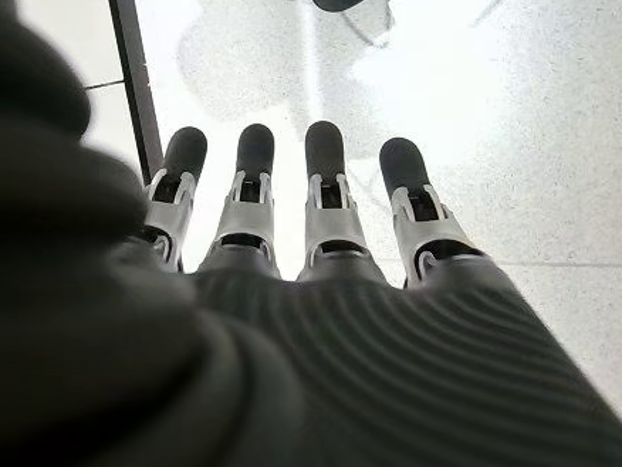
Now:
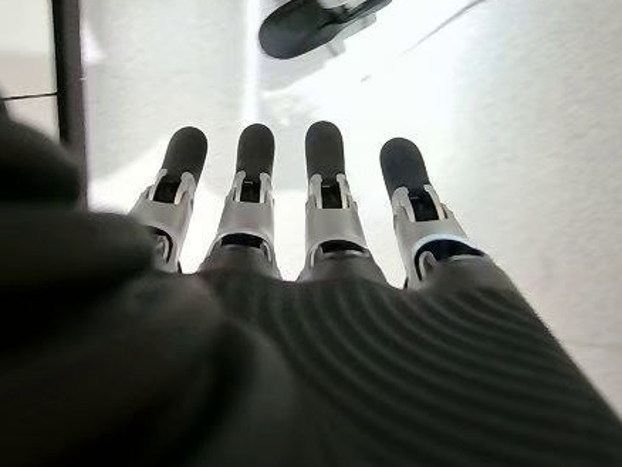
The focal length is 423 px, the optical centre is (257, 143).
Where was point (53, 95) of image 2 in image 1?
[121, 83]
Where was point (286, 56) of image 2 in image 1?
[342, 6]
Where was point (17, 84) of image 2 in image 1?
[92, 73]
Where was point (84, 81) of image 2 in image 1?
[146, 67]
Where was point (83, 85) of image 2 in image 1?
[145, 71]
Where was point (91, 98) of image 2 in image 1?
[154, 81]
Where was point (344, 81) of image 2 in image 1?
[407, 20]
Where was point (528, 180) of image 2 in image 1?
out of view
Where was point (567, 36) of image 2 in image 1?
out of view
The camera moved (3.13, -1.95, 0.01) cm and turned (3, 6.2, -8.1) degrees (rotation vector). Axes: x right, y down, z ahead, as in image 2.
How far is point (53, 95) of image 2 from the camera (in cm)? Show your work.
Match in image 1: (121, 83)
Lens distortion: small
With the camera's turn undone = (121, 83) rotated by (-3, -6.2, 8.1) degrees = (79, 81)
Disparity in x = 79 − 53 = 26 px
Pixels from centre = 79 − 257 = -178 px
Depth = (focal length × move right − pixels from centre × move ahead) ÷ disparity = (423 × 3.13 − (-178) × 0.01) ÷ 26 = (1323.99 − (-1.78)) ÷ 26 = 1325.77 ÷ 26 = 51.0 cm
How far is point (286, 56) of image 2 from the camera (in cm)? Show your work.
Match in image 1: (342, 6)
Lens distortion: small
With the camera's turn undone = (342, 6) rotated by (-3, -6.2, 8.1) degrees = (311, 42)
Disparity in x = 311 − 286 = 25 px
Pixels from centre = 311 − 257 = 54 px
Depth = (focal length × move right − pixels from centre × move ahead) ÷ disparity = (423 × 3.13 − 54 × 0.01) ÷ 25 = (1323.99 − 0.54) ÷ 25 = 1323.45 ÷ 25 = 52.9 cm
